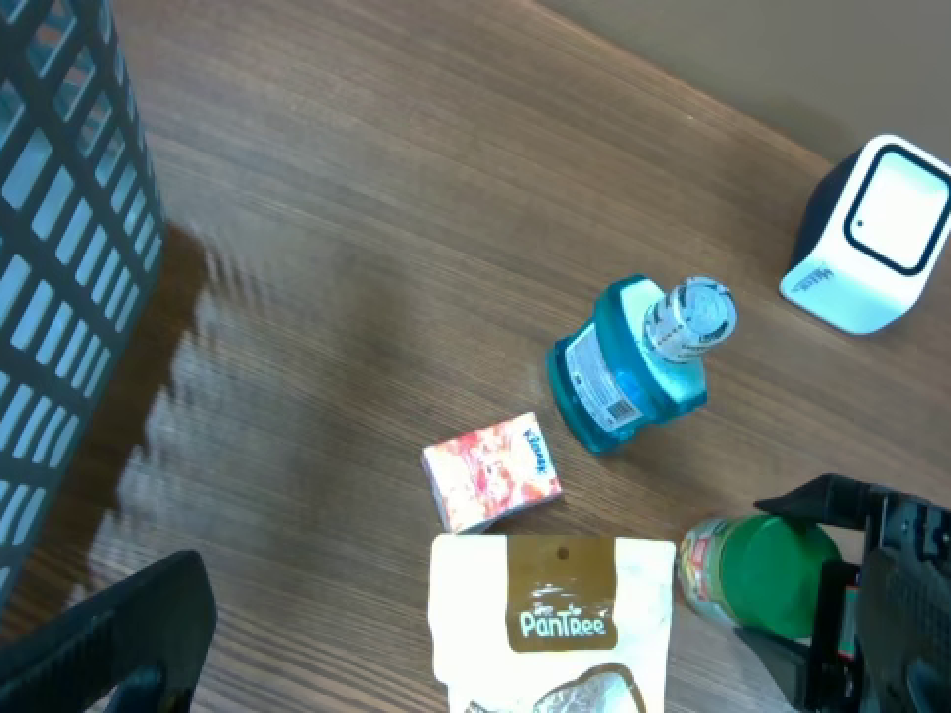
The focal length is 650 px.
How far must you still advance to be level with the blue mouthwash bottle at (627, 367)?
0.216 m
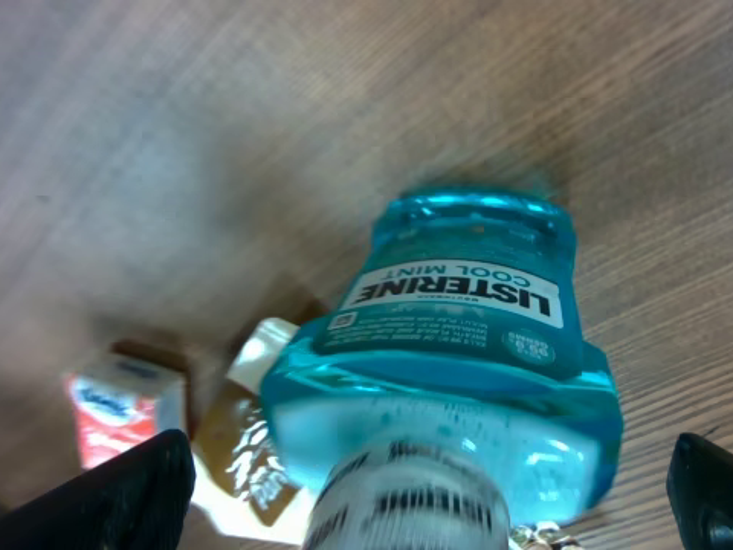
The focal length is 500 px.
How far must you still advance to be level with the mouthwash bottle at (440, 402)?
0.011 m
